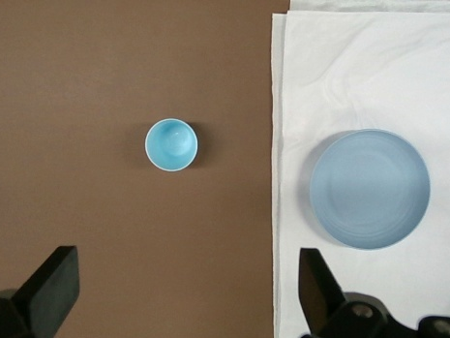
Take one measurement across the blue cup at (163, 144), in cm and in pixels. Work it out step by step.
True size ≈ 8.3 cm
Edge pixels: (145, 144), (196, 144)
Apparent size = 196 − 145 = 51 px
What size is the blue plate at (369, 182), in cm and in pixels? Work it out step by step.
True size ≈ 19.3 cm
Edge pixels: (369, 130), (369, 248)
Apparent size = 248 − 130 = 118 px
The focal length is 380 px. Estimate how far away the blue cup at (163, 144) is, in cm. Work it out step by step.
Distance = focal length × true size ÷ apparent size = 380 × 8.3 ÷ 51 = 61.8 cm
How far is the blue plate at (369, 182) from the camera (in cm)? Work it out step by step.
Distance = focal length × true size ÷ apparent size = 380 × 19.3 ÷ 118 = 62.2 cm
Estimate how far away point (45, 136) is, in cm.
62.4
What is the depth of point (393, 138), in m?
0.610
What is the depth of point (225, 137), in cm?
62.4
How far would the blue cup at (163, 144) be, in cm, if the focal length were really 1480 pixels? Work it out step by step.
Distance = focal length × true size ÷ apparent size = 1480 × 8.3 ÷ 51 = 240.9 cm
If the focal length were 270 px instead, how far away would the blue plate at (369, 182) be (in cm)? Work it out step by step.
Distance = focal length × true size ÷ apparent size = 270 × 19.3 ÷ 118 = 44.2 cm
